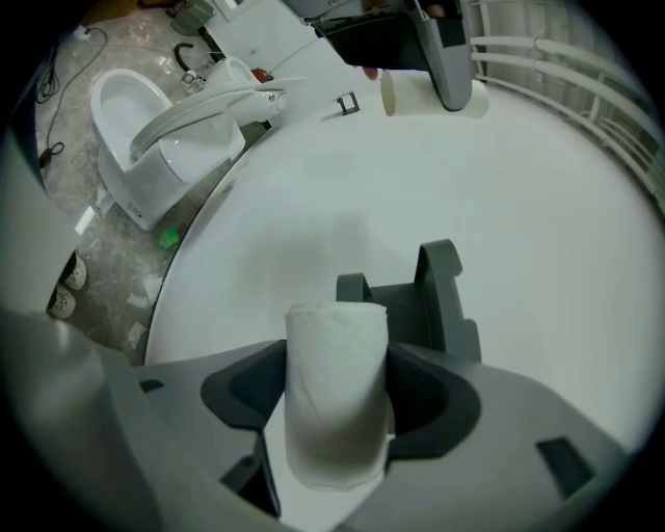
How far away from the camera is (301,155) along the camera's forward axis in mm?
496

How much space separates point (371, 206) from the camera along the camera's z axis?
0.256 meters

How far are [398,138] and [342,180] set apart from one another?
0.225 m

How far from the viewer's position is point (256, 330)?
0.228m

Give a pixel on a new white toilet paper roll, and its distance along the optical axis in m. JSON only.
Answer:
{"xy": [336, 406], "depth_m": 0.066}

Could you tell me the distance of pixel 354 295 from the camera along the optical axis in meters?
0.117

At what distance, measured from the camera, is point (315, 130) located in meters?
0.625

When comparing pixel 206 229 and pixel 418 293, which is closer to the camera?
pixel 418 293

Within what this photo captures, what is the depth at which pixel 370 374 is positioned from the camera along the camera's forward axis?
74 mm

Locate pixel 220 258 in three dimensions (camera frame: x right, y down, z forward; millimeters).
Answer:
(-309, -17, 373)

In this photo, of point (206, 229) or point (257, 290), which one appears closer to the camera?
point (257, 290)

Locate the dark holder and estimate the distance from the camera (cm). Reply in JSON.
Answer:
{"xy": [422, 295], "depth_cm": 15.8}

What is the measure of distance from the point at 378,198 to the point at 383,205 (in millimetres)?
20

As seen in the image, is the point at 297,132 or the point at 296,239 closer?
the point at 296,239

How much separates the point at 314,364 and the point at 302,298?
0.154 meters

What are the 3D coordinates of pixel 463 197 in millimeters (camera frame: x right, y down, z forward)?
(204, -105, 194)

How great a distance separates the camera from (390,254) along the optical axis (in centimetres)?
20.4

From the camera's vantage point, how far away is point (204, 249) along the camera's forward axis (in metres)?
0.453

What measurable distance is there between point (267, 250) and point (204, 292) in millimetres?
231
